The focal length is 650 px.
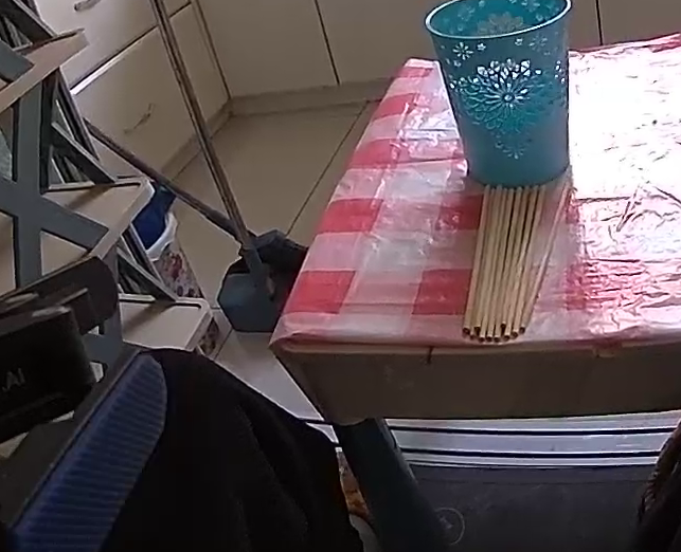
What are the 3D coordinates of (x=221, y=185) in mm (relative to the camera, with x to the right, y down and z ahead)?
(-182, -134, 977)

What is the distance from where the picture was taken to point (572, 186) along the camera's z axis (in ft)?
1.811

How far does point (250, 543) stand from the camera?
0.351 m

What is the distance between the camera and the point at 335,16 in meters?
1.649

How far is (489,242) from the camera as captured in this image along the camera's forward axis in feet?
1.718

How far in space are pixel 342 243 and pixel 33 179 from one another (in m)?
0.280

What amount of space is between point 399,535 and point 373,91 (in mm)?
1344

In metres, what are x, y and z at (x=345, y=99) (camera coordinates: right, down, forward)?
(0.011, -0.503, 1.819)

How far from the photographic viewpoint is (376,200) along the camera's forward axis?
61.5 cm

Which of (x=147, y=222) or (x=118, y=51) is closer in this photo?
(x=147, y=222)

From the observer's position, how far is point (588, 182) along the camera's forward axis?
21.72 inches

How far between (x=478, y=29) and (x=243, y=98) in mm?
1449

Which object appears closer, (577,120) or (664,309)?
(664,309)

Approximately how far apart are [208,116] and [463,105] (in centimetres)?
143.7

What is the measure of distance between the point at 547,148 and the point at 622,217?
0.094 meters

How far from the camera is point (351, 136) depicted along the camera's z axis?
1.676m

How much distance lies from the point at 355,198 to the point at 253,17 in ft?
4.267

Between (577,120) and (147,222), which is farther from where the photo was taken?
(147,222)

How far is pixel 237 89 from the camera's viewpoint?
1913 mm

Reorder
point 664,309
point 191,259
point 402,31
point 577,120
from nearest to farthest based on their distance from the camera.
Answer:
1. point 664,309
2. point 577,120
3. point 191,259
4. point 402,31

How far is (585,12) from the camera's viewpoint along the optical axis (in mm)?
1416

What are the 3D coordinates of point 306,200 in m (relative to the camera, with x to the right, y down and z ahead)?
(-0.080, -0.175, 1.517)

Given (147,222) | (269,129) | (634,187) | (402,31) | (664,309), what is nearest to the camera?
(664,309)
